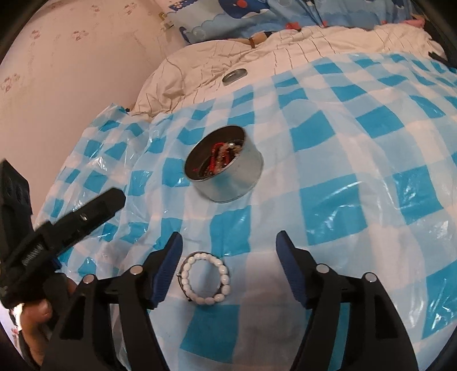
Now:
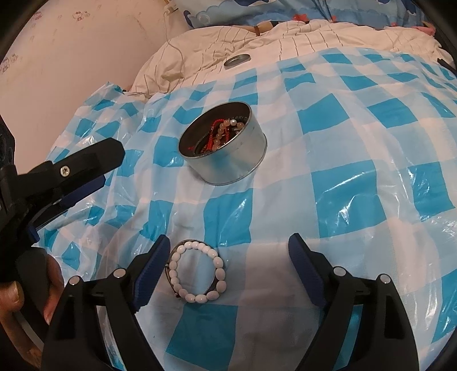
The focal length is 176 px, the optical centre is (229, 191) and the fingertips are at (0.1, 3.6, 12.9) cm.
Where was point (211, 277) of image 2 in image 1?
[217, 283]
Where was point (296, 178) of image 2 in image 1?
[287, 194]
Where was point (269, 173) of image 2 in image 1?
[265, 190]
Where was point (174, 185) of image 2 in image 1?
[182, 203]
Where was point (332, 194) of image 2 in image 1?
[318, 207]
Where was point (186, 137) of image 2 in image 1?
[191, 160]
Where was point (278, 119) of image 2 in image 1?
[273, 137]
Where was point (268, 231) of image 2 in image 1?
[264, 241]
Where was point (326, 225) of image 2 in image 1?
[313, 235]
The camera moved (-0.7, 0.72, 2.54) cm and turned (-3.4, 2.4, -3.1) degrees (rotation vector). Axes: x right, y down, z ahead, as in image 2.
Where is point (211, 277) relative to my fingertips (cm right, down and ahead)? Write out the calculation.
Match in image 1: (217, 283)
Lens distortion: too large to triangulate
Estimated depth ≈ 13.4 cm
Right of the camera ≈ -1.5 cm
Down from the camera ≈ 7.2 cm
From the fingertips = (right, down, depth) − fingertips = (-1.5, 7.2, 13.4) − (0.1, 3.6, 12.9) = (-1.6, 3.6, 0.5) cm
Would the fingertips close on that exact spot? no
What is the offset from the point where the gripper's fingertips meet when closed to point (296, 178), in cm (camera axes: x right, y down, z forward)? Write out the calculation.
Match in image 1: (287, 194)
Lens distortion: too large to triangulate
Estimated depth ≈ 13.5 cm
Right of the camera ≈ 5.4 cm
Down from the camera ≈ -1.0 cm
From the fingertips = (right, down, depth) − fingertips = (5.4, -1.0, 13.5) − (0.1, 3.6, 12.9) = (5.3, -4.6, 0.6) cm
Would the fingertips close on that exact spot? no
